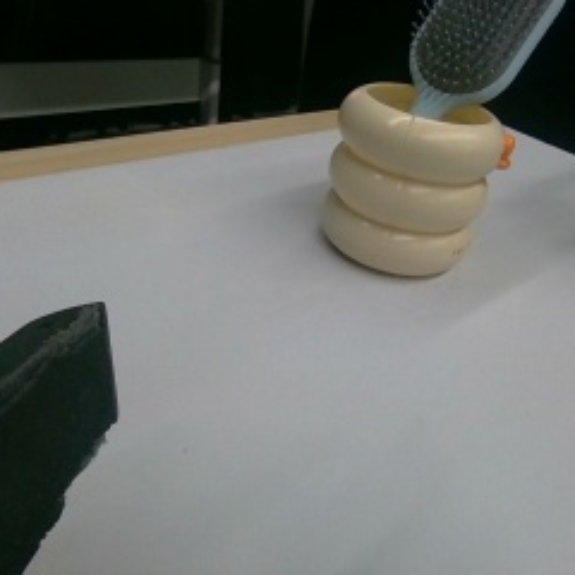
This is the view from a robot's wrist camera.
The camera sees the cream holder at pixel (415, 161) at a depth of 11.3 in.
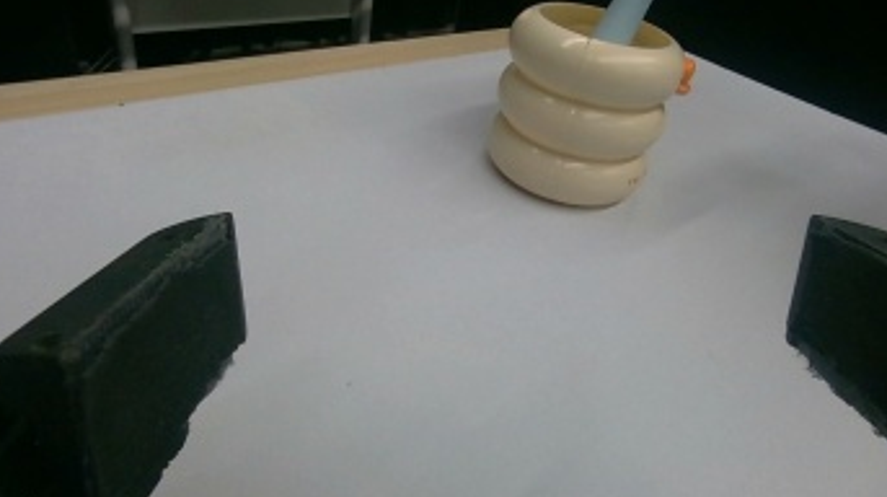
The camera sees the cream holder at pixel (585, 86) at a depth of 11.6 in.
